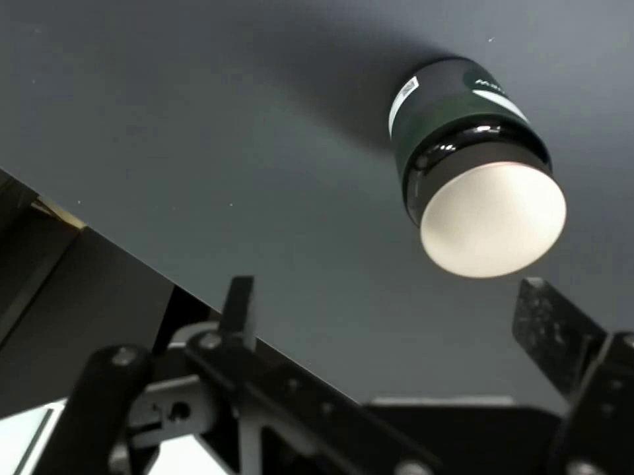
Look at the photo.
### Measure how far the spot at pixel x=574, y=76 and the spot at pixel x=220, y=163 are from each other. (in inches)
8.4 in

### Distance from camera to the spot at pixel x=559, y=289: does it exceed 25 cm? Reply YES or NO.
YES

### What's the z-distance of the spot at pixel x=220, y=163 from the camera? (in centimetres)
31.5 cm

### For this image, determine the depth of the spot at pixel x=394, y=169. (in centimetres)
31.4 cm

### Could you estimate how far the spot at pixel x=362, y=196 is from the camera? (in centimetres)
32.7 cm

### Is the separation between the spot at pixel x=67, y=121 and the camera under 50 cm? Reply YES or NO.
YES

